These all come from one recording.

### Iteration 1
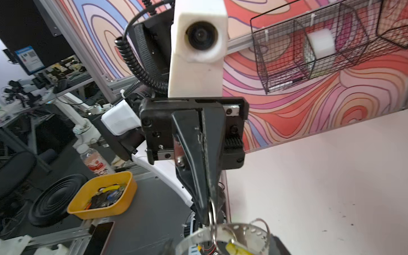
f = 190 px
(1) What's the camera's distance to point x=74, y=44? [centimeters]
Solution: Around 58.6 cm.

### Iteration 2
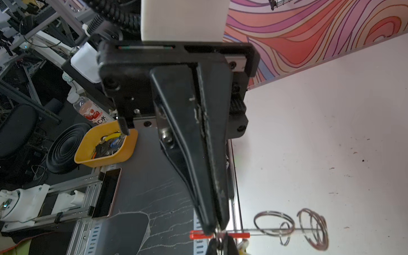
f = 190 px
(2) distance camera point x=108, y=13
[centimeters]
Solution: Around 12.2 cm.
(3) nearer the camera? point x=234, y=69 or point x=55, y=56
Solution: Point x=234, y=69.
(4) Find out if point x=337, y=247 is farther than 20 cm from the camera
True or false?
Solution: True.
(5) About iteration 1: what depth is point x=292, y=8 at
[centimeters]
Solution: Around 53.4 cm.
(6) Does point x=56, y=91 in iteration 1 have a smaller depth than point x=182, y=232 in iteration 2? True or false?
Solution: False.
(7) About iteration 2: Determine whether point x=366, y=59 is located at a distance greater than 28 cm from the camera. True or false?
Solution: True.
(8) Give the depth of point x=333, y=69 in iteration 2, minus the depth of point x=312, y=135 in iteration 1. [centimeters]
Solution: -12.0 cm.
